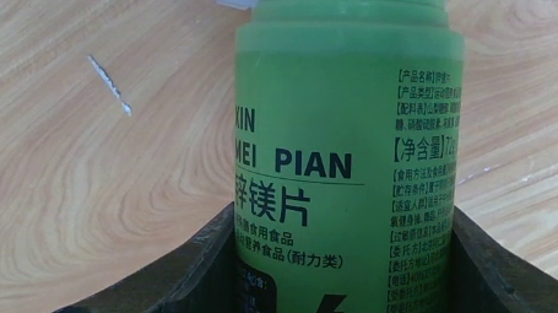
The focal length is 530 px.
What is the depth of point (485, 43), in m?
0.17
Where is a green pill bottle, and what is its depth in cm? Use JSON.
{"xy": [348, 50], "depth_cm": 9.3}
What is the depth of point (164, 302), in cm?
7.9
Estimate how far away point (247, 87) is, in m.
0.10
